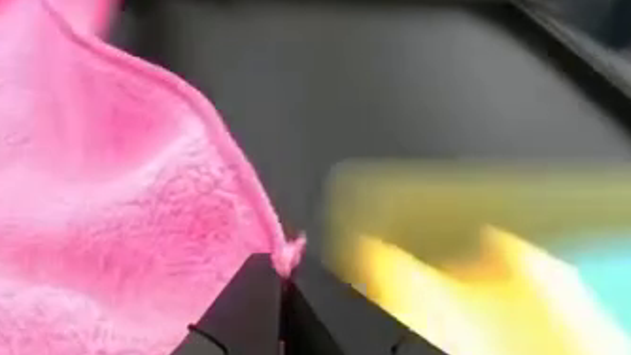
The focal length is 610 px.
From where this photo was taken, how far away is the point at (618, 38)?
around 2631 millimetres

From where this photo was taken, how far away is the point at (288, 278)?
around 94 millimetres

From where this photo was taken, how far away is the point at (626, 352)?
around 259 millimetres

